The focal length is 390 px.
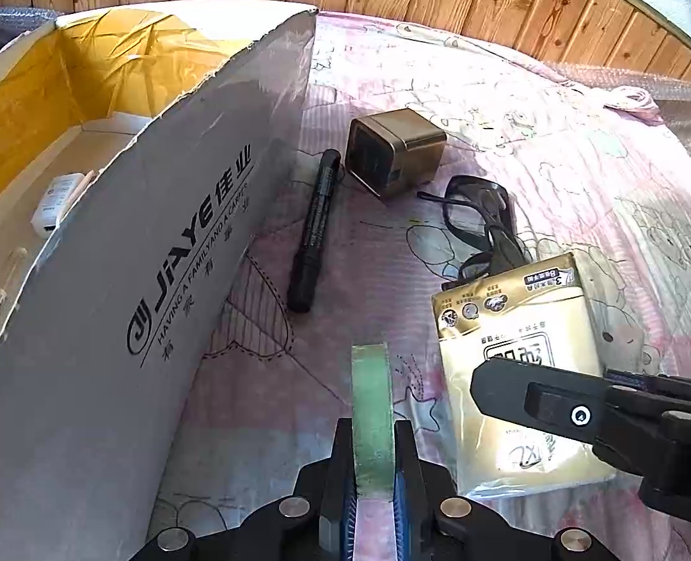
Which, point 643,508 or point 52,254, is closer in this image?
point 52,254

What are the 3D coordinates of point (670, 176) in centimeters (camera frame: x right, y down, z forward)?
(49.9, -18.5, 44.4)

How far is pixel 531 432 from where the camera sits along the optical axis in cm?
11.1

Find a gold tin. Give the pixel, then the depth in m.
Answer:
(396,151), 0.240 m

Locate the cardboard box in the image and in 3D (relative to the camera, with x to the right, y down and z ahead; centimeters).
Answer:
(118, 292), at (-6.3, 0.2, 9.6)

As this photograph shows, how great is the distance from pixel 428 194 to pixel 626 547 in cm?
27.4

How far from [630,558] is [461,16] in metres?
0.68

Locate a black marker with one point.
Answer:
[313, 231]

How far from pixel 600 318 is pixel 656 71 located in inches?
25.69

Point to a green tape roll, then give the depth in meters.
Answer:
(372, 407), 0.092 meters

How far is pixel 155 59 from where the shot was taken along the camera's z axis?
23.2 centimetres

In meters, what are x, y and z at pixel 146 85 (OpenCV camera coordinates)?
(-0.155, -0.155, 0.251)

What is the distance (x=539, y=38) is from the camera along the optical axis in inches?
20.11

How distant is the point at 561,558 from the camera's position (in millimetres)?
52

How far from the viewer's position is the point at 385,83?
0.39m

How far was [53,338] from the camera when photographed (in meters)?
0.07

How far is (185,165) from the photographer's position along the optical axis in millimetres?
117

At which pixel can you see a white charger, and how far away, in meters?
[55, 201], 0.210 meters

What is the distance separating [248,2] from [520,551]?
28.8 centimetres

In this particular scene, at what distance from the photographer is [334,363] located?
195mm

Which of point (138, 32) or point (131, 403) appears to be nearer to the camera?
point (131, 403)

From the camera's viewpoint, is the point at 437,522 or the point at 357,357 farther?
the point at 357,357
